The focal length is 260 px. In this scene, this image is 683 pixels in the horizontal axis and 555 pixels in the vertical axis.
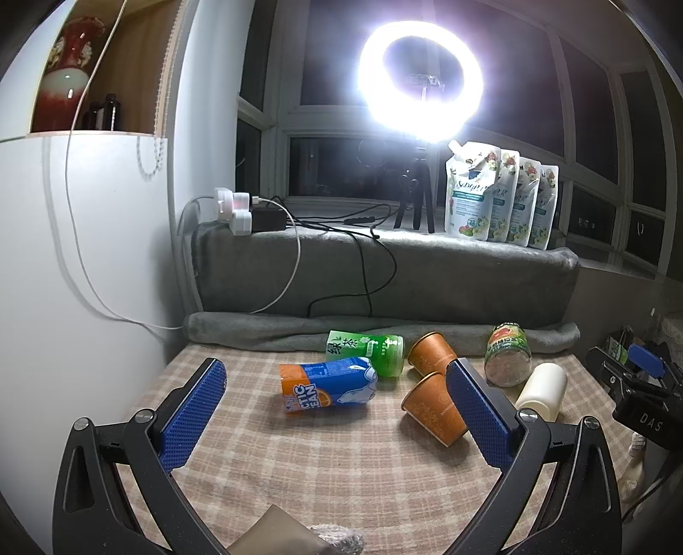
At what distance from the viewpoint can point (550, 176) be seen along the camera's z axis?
1.482ft

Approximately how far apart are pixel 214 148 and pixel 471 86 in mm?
611

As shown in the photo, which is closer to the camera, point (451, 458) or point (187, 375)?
point (451, 458)

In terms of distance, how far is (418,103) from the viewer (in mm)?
417

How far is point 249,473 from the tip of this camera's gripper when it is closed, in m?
0.215

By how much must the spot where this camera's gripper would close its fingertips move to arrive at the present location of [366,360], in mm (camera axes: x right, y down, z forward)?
(38, 67, 205)

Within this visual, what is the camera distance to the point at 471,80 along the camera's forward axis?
0.372 meters

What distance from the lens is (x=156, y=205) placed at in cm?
37.7

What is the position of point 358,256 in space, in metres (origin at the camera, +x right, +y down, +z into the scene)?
(0.036, -0.045, 0.429)

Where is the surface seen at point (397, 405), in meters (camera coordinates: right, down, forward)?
(0.085, 0.172, 0.337)

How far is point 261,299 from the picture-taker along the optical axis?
0.469 metres

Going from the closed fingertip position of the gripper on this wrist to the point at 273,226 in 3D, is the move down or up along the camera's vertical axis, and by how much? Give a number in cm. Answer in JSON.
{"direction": "up", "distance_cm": 13.4}

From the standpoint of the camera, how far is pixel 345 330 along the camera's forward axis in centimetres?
45.0

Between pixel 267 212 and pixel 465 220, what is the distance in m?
0.407

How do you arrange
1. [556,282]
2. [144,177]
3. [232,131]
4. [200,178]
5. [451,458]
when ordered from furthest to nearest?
[232,131] > [200,178] > [556,282] > [144,177] > [451,458]

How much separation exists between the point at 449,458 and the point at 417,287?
11.22 inches

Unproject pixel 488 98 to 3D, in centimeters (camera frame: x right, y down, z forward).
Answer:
(74.0, -90.1, 87.8)

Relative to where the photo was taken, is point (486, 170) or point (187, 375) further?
point (486, 170)

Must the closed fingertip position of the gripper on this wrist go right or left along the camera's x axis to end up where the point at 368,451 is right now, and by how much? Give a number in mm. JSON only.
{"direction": "right", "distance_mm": 37}

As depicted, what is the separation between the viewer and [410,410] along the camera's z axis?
11.42 inches

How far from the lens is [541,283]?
0.424 m

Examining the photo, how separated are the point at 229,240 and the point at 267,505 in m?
0.406

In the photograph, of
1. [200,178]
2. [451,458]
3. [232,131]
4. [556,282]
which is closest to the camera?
[451,458]

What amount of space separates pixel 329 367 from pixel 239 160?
94.2 centimetres

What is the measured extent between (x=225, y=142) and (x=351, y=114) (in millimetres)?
628

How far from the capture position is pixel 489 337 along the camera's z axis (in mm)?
407

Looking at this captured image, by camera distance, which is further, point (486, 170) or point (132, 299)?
point (486, 170)
